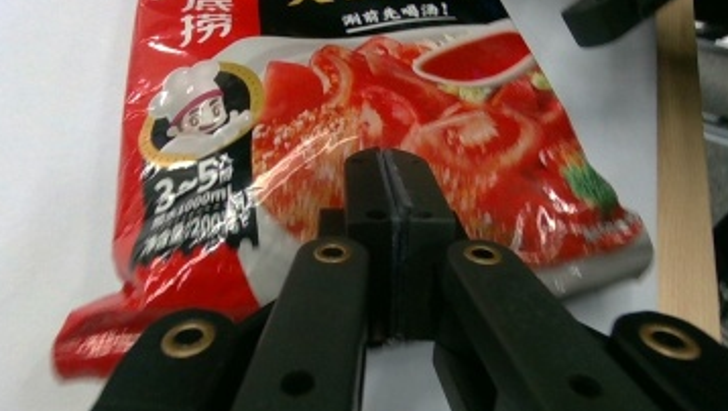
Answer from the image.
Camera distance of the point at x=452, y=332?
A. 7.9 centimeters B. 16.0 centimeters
A
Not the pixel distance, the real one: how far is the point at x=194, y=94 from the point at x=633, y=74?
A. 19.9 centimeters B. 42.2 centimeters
A
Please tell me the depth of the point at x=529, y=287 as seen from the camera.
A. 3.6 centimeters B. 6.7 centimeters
B
